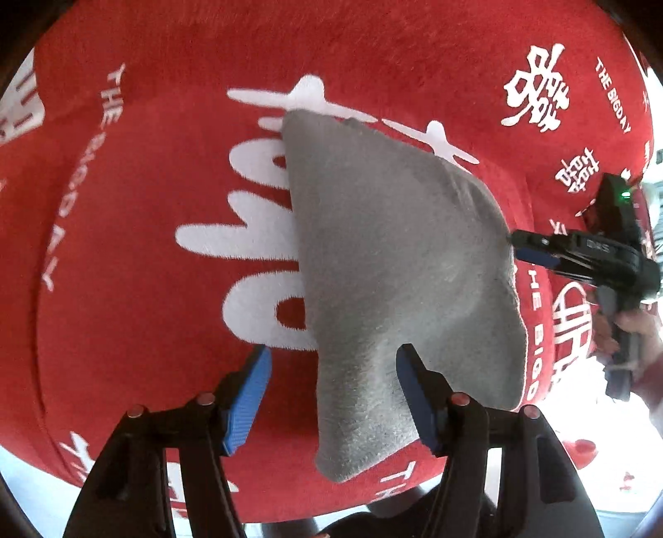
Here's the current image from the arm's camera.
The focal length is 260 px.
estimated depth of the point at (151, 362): 150 mm
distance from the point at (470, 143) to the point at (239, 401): 488 mm
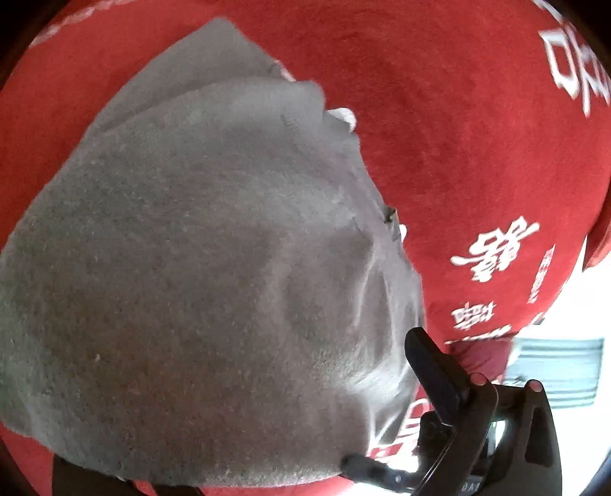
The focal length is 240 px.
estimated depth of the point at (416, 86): 160 mm
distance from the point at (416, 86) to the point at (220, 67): 175 mm
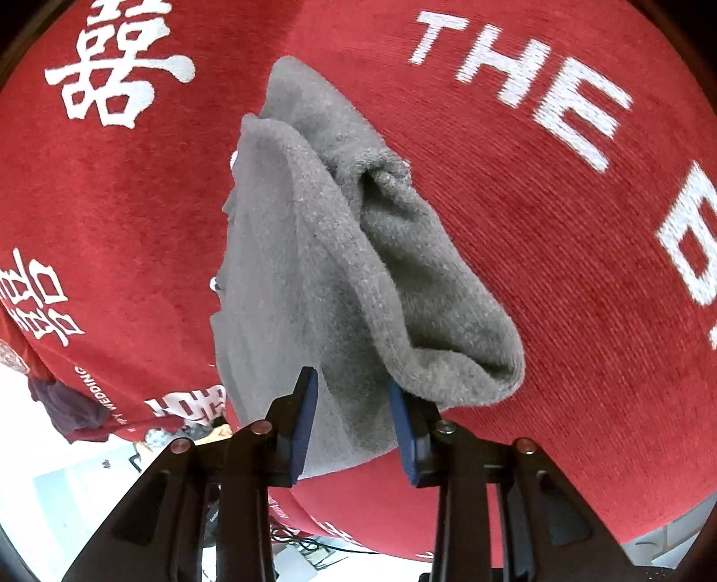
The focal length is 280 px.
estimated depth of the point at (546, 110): 61 mm
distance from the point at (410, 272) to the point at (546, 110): 87 mm
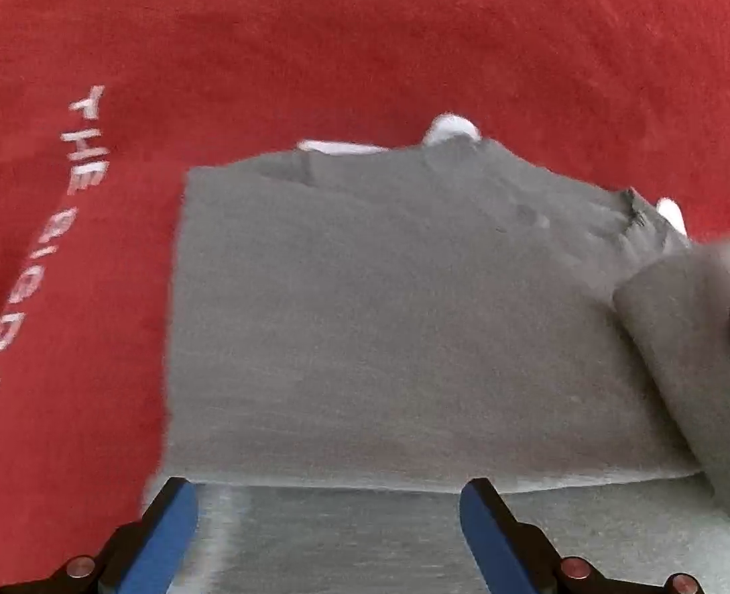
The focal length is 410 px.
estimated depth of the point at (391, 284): 184 mm
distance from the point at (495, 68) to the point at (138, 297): 238 mm
